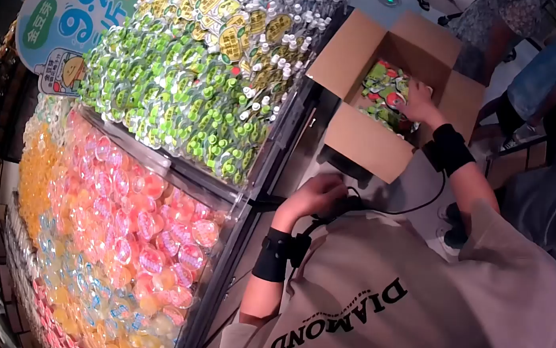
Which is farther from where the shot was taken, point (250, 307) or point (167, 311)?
point (167, 311)

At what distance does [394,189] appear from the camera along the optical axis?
1481 mm

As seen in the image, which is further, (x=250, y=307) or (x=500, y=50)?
(x=500, y=50)

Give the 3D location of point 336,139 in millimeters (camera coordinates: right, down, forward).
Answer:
(149, -89, 616)

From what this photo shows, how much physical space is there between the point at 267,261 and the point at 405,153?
43.1cm

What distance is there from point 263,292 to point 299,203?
192 mm

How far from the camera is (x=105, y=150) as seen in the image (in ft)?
1.94

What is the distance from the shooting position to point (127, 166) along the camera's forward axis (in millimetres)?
633

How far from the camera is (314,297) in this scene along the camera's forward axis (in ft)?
1.05

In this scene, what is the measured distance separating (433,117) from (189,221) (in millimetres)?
629

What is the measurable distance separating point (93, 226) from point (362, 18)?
1.04 metres

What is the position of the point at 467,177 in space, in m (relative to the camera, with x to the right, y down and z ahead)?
(0.341, 0.008, 0.349)

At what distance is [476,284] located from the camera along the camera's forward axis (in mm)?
149

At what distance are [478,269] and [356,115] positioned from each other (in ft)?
1.65

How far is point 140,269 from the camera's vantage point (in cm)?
60.2

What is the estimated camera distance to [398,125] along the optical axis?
701 millimetres

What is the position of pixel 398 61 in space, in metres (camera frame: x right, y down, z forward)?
(0.408, -0.392, 0.708)

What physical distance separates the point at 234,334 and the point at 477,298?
0.36 metres

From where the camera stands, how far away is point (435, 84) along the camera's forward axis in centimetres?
70.2

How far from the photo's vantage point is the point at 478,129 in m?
1.29
